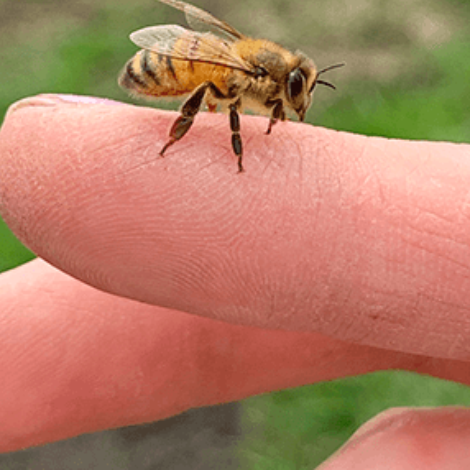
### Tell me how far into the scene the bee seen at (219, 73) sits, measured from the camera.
8.4 cm

